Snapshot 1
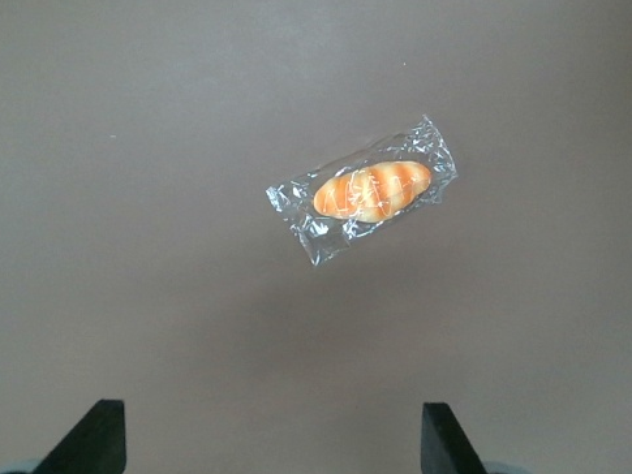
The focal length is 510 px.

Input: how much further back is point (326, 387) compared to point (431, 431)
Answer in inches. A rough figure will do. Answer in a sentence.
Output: The depth gap between point (431, 431) and the farther point (326, 387) is 19 inches.
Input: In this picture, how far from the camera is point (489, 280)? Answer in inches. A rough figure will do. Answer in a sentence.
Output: The distance between the camera and point (489, 280) comes out to 24 inches.
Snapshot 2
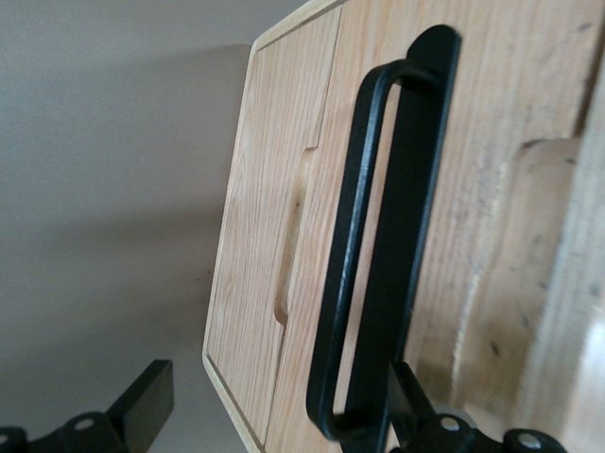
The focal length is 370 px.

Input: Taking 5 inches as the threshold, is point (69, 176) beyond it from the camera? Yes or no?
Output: yes
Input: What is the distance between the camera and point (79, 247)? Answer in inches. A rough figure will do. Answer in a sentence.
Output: The scene depth at point (79, 247) is 13 inches.
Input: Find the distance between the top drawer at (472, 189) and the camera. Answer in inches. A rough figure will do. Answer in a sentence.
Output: The distance between the camera and the top drawer at (472, 189) comes out to 6 inches.
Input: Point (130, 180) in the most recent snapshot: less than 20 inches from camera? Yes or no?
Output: yes
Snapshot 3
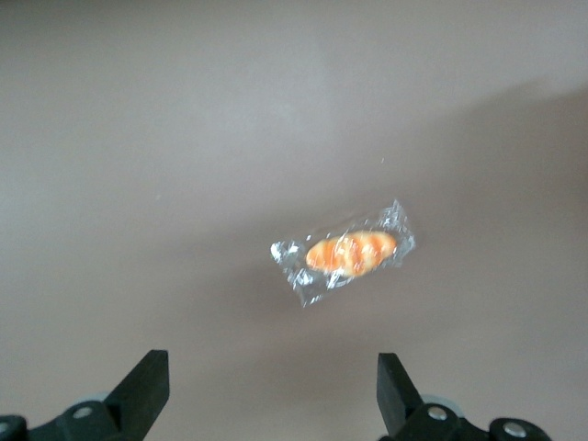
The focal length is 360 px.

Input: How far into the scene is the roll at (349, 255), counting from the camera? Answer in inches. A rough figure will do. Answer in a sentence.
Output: The roll at (349, 255) lies at roughly 21 inches from the camera.
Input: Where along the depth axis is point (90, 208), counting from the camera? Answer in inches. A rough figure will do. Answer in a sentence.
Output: The camera is separated from point (90, 208) by 21 inches.
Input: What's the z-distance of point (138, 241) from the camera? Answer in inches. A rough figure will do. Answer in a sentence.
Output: The scene depth at point (138, 241) is 21 inches.
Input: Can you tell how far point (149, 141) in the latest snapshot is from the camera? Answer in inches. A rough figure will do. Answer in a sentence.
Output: The depth of point (149, 141) in the latest snapshot is 20 inches.
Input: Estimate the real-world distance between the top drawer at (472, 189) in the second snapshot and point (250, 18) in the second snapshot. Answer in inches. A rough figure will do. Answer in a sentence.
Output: Point (250, 18) in the second snapshot lies at a distance from the top drawer at (472, 189) in the second snapshot of about 13 inches.
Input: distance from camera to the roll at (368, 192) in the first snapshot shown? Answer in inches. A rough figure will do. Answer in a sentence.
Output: Judging by eye, the roll at (368, 192) in the first snapshot shown is 22 inches from the camera.
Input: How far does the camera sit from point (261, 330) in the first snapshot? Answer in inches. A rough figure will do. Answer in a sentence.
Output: Point (261, 330) in the first snapshot has a depth from the camera of 24 inches.
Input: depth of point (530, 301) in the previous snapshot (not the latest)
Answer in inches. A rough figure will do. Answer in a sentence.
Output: The scene depth at point (530, 301) in the previous snapshot (not the latest) is 5 inches.
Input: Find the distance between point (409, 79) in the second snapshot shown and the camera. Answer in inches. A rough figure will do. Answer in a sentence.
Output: Point (409, 79) in the second snapshot shown has a depth from the camera of 7 inches.
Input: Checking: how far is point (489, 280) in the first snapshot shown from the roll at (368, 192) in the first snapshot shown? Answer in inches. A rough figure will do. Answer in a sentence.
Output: The vector from point (489, 280) in the first snapshot shown to the roll at (368, 192) in the first snapshot shown has a length of 7 inches.
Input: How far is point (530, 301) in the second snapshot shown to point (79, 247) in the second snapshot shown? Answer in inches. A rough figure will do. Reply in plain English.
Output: Straight-line distance, point (530, 301) in the second snapshot shown to point (79, 247) in the second snapshot shown: 14 inches.
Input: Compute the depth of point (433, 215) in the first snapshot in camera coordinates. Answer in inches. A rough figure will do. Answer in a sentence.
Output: The camera is separated from point (433, 215) in the first snapshot by 23 inches.
